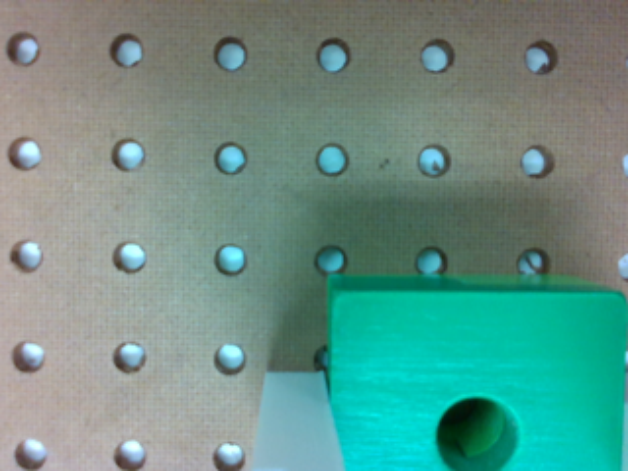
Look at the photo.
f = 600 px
Please determine how far apart the spot at (40,175) and the spot at (214,234) are.
[1] 4.5 cm [2] 2.3 cm [3] 1.2 cm
Answer: 1
Depth reading at the spot at (297,128)?
[1] 29.4 cm [2] 14.9 cm
Answer: 2
What depth would a depth sensor at the camera report for the spot at (230,114)?
[1] 21.0 cm [2] 14.8 cm
Answer: 2
What's the distance from my viewpoint to the spot at (214,234)?
[1] 6.3 cm [2] 15.0 cm [3] 9.7 cm [4] 23.1 cm
Answer: 2
So how far away from us is the spot at (10,417) in this picture?
[1] 15.3 cm [2] 28.8 cm [3] 8.1 cm
Answer: 1
Estimate the distance between the camera and the spot at (314,291).
[1] 24.9 cm [2] 15.1 cm [3] 9.2 cm [4] 5.6 cm
Answer: 2
The spot at (471,22) — depth?
[1] 2.9 cm [2] 8.6 cm [3] 14.7 cm [4] 5.0 cm
Answer: 3
how far is it the spot at (471,22) to the spot at (230,114)
[1] 3.5 cm [2] 11.4 cm [3] 6.3 cm [4] 1.9 cm
Answer: 3
